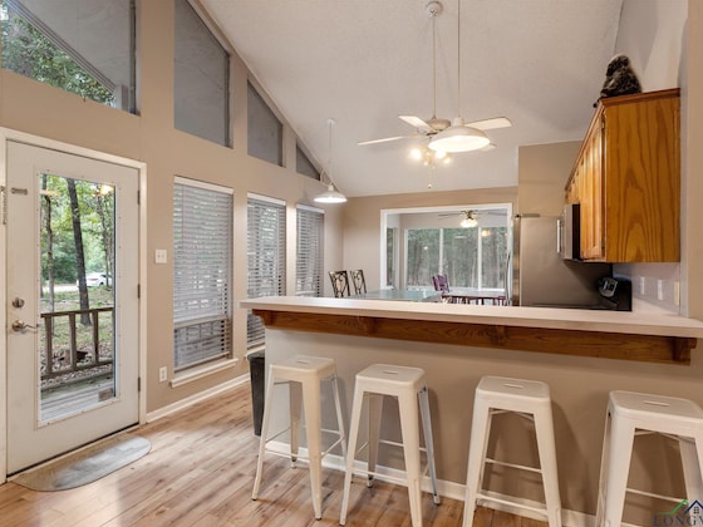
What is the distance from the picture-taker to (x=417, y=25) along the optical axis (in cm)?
381

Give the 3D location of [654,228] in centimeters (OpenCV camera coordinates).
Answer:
(139, -16, 194)

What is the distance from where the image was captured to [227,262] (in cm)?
436

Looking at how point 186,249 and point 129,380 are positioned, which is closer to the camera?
point 129,380

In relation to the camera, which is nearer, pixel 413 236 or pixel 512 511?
pixel 512 511

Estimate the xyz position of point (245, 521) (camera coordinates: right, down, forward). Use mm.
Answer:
(-548, 1328, 2093)

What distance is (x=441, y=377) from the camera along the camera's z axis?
2358mm

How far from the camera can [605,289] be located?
3231mm

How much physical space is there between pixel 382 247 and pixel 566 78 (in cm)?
367

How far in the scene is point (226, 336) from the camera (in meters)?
4.33

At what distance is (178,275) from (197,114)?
1596 mm

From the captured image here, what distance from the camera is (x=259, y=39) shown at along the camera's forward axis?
4277 mm

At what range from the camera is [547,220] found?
3.85 metres

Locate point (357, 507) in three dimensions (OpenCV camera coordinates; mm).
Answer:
(28, 1325, 2227)

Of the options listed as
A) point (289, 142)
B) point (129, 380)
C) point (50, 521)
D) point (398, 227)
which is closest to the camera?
point (50, 521)

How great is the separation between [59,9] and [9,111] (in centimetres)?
94

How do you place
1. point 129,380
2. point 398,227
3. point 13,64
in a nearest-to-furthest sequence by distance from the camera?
point 13,64 → point 129,380 → point 398,227

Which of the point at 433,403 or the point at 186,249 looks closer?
the point at 433,403

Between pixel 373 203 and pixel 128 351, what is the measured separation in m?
4.72

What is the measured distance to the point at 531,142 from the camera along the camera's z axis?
16.7 ft

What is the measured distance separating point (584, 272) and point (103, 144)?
4039 millimetres

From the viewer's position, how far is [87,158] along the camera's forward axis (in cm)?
284

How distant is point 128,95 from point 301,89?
215cm
